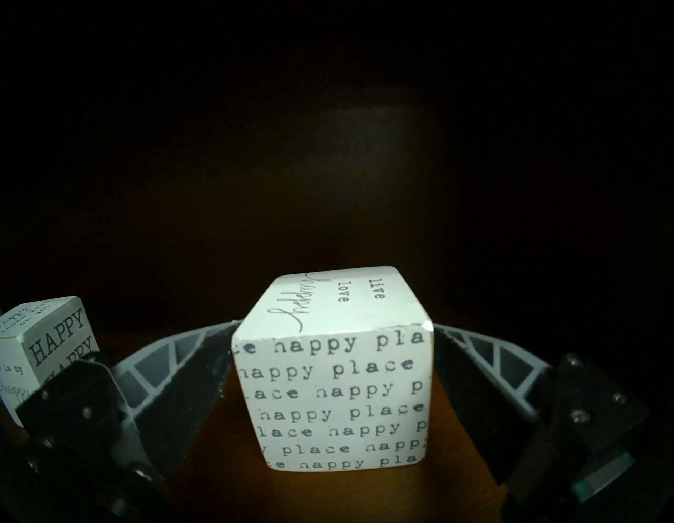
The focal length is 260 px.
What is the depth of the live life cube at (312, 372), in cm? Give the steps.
Real size ≈ 7.3 cm
Edges: (239, 378), (432, 363)
Size in pixels = sqrt((432 - 239)^2 + (378 - 363)^2) = 194 px
Distance from the camera = focal length * real size / size in pixels = 260 * 7.3 / 194 = 9.8 cm
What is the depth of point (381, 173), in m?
0.277
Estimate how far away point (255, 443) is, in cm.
12.7
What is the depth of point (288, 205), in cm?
28.4
